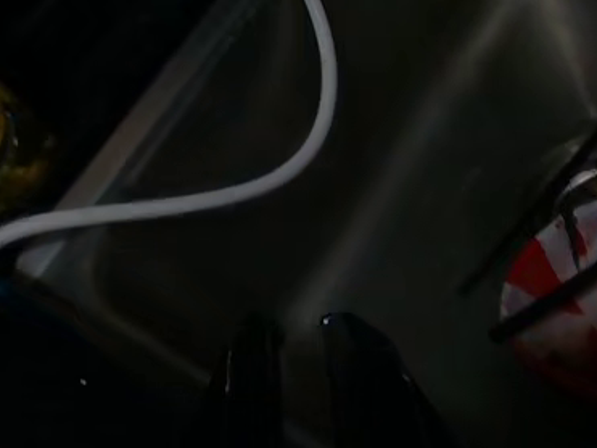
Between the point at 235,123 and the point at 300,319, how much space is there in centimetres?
14.7

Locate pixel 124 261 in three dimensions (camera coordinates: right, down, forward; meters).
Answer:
(-0.100, 0.021, 0.360)

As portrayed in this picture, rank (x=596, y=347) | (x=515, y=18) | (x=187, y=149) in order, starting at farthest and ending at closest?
1. (x=515, y=18)
2. (x=187, y=149)
3. (x=596, y=347)

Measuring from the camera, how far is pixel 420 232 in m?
0.477

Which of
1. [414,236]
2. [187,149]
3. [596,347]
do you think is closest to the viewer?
[596,347]

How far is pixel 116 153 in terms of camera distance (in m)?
0.384

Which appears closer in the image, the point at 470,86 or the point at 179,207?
the point at 179,207

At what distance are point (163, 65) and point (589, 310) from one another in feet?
0.953

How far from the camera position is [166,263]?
38.0 centimetres

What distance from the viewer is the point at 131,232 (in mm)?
368

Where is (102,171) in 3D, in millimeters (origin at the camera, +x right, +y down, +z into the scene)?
(-119, -32, 380)

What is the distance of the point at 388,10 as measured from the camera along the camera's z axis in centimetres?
50.2

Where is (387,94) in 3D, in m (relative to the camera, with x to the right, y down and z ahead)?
(0.069, -0.102, 0.513)

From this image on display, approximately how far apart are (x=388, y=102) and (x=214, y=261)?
201mm

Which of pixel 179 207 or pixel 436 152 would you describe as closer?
pixel 179 207

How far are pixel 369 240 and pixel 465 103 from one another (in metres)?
0.144

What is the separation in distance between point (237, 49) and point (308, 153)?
0.083 metres

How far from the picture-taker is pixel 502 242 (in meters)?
0.448

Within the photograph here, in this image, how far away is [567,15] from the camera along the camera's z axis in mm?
528

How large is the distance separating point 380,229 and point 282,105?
0.119m

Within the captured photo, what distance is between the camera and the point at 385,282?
1.524 ft

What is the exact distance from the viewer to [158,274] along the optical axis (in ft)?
1.229
